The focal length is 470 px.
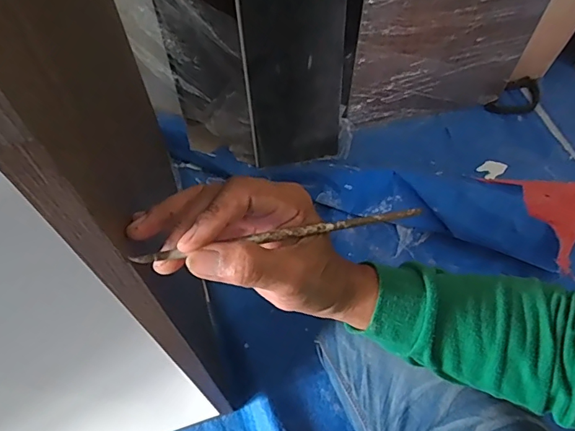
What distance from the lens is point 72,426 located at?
2.649 ft

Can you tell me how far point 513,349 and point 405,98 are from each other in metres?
0.777

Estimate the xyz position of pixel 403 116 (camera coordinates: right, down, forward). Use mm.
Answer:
(269, -229, 1076)

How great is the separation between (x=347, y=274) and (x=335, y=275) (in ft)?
0.048

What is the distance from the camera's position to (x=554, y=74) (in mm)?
1158

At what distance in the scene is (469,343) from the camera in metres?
0.358

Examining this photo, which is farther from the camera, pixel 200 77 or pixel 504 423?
pixel 200 77

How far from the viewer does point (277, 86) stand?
2.876 ft

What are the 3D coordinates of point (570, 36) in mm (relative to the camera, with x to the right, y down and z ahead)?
(653, -414, 1067)

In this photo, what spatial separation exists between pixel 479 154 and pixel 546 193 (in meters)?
0.169

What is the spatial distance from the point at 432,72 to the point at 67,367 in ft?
2.975

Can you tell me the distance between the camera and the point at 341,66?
88.0cm

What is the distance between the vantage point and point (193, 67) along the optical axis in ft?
2.914

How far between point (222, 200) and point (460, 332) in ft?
0.703

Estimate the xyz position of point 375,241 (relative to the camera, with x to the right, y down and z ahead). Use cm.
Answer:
(17.7, 5.2, 93.7)

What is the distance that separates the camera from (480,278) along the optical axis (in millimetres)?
389

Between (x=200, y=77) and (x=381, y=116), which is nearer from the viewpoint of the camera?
(x=200, y=77)

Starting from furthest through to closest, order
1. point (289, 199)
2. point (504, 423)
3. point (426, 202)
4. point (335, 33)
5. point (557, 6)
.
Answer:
point (557, 6) > point (426, 202) > point (335, 33) > point (504, 423) > point (289, 199)

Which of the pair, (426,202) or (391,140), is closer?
(426,202)

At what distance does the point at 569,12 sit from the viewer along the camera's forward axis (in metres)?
1.001

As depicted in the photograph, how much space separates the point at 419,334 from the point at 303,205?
0.460 feet

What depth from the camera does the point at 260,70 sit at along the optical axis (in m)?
0.846

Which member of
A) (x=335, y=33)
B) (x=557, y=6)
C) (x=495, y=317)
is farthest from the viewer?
(x=557, y=6)
